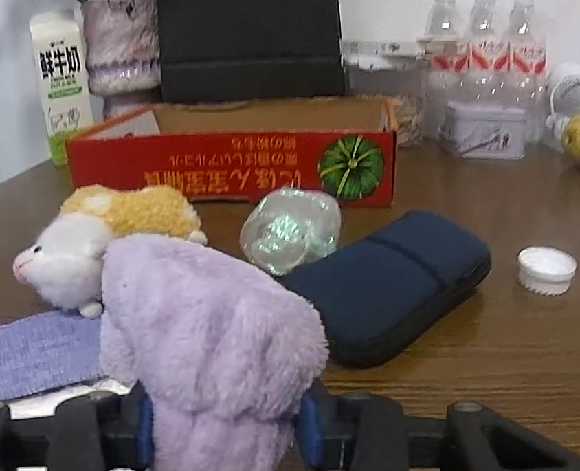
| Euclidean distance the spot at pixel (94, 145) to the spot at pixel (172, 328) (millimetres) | 411 |
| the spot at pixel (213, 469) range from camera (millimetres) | 107 |
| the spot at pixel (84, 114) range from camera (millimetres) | 695 |
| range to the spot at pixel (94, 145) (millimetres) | 474 |
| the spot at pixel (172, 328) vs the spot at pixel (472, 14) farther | spot at pixel (472, 14) |
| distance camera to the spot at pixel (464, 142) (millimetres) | 629 |
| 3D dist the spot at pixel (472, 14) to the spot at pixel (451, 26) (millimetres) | 43 |
